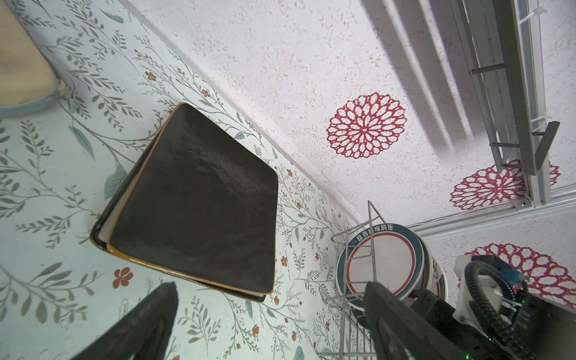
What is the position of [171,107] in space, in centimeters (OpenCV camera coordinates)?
(-15.1, -10.2, 30.8)

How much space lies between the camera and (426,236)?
2.258 feet

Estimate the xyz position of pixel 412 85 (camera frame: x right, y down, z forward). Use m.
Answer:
(0.280, -0.171, 0.394)

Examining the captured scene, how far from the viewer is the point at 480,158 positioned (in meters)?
0.49

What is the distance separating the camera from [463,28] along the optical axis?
0.796 ft

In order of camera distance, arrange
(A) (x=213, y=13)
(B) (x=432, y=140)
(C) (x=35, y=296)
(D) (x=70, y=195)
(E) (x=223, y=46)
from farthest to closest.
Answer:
(B) (x=432, y=140), (E) (x=223, y=46), (A) (x=213, y=13), (D) (x=70, y=195), (C) (x=35, y=296)

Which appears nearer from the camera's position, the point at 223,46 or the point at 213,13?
the point at 213,13

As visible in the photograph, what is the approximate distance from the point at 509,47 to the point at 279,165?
35.5 cm

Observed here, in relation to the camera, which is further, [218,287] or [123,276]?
[218,287]

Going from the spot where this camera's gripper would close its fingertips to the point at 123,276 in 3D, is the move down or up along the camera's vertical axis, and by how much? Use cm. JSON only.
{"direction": "down", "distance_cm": 3.6}

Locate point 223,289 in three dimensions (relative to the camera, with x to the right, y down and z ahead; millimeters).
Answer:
(-55, 122, 236)

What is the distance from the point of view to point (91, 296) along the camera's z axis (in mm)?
172

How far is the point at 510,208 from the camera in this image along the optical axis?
0.56m

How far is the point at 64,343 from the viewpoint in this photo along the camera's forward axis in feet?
0.50

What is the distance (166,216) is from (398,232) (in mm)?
401

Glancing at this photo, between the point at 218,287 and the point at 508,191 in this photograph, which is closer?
the point at 218,287

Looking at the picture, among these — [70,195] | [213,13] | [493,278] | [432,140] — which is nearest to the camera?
[70,195]

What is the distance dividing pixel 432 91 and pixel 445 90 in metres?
0.02

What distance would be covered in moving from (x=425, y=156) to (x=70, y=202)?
0.66 m

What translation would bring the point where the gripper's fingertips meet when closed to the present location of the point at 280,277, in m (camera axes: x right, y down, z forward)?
(0.016, 0.102, 0.238)

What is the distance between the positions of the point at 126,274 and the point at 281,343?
224 millimetres

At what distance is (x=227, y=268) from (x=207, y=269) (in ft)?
0.09

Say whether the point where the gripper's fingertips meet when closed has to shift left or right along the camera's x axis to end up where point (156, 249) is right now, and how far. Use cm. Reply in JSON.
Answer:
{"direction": "left", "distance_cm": 10.8}

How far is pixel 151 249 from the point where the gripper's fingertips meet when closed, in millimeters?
147

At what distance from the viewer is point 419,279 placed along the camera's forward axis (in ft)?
1.04

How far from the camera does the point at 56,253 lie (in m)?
0.17

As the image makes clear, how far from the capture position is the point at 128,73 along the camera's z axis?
0.908 feet
